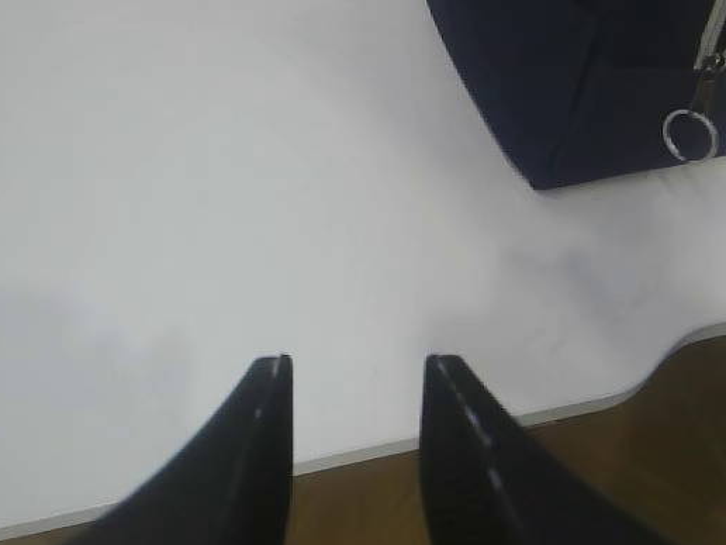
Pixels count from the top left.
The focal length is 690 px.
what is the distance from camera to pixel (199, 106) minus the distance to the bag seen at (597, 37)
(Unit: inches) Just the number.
6.4
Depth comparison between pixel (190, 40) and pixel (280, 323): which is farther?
pixel (190, 40)
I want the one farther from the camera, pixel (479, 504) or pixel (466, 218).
pixel (466, 218)
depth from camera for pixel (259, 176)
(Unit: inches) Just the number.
17.6
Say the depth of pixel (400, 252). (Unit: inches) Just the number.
16.1
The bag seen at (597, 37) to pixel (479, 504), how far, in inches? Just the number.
11.5
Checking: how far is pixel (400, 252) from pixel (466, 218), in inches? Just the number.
1.8
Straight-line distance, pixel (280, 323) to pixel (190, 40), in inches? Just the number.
10.2
